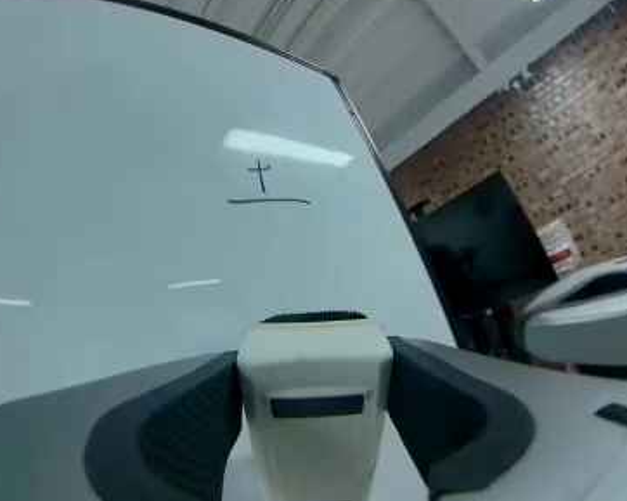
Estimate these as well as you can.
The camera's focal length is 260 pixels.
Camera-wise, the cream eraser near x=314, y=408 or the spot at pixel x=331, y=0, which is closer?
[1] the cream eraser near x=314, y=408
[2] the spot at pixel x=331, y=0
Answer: [1]
